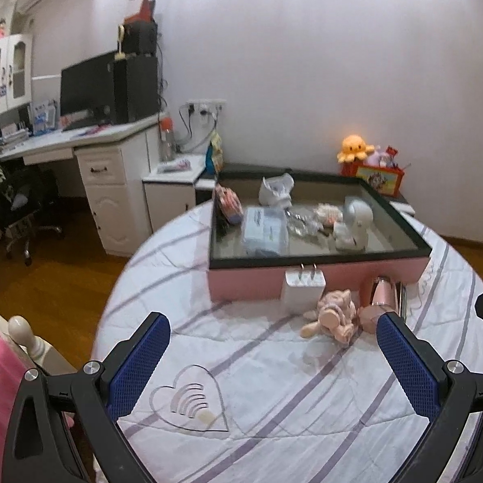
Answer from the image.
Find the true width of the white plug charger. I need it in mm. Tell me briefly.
The white plug charger is approximately 42 millimetres in width.
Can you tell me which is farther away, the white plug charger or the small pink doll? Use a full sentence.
Comparing the small pink doll and the white plug charger, the more distant object is the white plug charger.
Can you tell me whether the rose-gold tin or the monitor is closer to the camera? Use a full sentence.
In the comparison between the rose-gold tin and the monitor, the closer to the camera is the rose-gold tin.
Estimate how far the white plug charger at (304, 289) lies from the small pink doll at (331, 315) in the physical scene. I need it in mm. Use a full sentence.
The distance separating the small pink doll and the white plug charger is roughly 45 millimetres.
